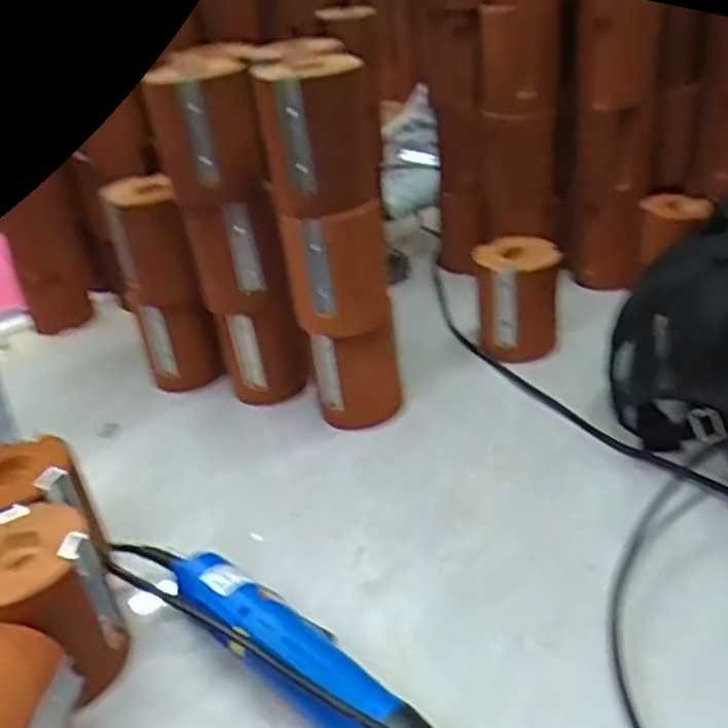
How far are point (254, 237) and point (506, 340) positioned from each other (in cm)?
25.5

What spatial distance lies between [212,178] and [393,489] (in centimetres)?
28.5

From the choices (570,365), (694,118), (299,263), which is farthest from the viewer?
(694,118)

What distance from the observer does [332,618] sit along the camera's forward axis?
472 mm

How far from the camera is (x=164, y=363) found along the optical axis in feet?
2.350

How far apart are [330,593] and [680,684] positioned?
0.714 feet

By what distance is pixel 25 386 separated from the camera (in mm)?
786

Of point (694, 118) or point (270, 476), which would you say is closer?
point (270, 476)

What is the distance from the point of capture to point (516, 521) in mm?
518

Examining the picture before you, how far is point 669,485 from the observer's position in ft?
1.767

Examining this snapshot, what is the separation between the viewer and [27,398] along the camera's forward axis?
29.97 inches

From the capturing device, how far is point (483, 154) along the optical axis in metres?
0.781

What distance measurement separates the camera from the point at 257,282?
0.625 meters

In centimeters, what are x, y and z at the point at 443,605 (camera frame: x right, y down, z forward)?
(5.1, 15.4, 46.3)

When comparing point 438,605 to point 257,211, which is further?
point 257,211

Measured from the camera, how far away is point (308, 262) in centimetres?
56.0

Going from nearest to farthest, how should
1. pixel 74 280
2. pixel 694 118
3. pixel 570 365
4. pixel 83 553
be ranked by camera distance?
1. pixel 83 553
2. pixel 570 365
3. pixel 694 118
4. pixel 74 280

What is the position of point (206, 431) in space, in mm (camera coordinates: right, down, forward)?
(-145, 62, 668)

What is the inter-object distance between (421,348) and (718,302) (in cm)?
27.8

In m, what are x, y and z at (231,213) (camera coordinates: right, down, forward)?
(-0.108, -0.123, 0.592)

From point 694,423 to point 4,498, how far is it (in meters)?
0.470

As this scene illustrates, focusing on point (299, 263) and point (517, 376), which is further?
point (517, 376)

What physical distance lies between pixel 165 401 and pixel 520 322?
351mm
